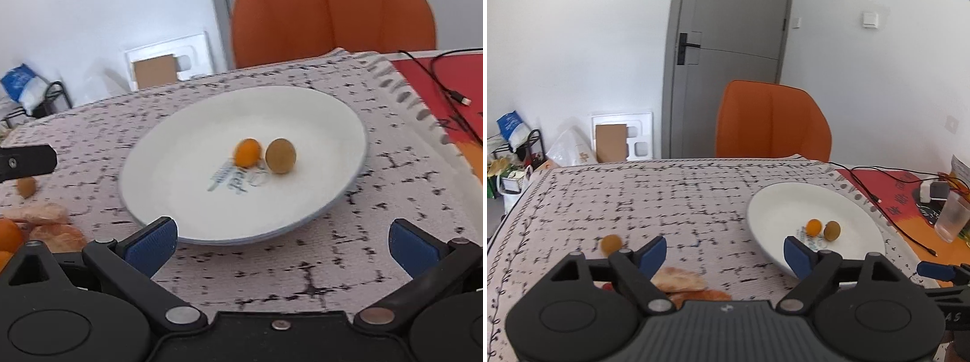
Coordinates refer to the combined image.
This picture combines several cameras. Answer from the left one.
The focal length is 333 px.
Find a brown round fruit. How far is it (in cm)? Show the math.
Position in the image: (281, 156)
Edge pixels: (281, 138), (281, 175)
Apparent span = 175 - 138 = 37 px
Real span ≈ 3.0 cm
Distance = focal length · real span / apparent span = 333 · 3.0 / 37 = 27.0 cm
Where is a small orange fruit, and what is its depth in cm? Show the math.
Position in the image: (247, 152)
Edge pixels: (246, 168), (249, 138)
Apparent span = √((249 - 246)² + (168 - 138)²) = 30 px
Real span ≈ 2.6 cm
Distance = focal length · real span / apparent span = 333 · 2.6 / 30 = 28.9 cm
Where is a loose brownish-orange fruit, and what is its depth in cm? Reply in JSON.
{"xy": [25, 187], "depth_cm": 29.2}
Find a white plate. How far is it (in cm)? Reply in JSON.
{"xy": [182, 154], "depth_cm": 31.1}
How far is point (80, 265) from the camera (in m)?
0.074
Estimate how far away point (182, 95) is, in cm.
45.7
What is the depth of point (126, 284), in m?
0.064
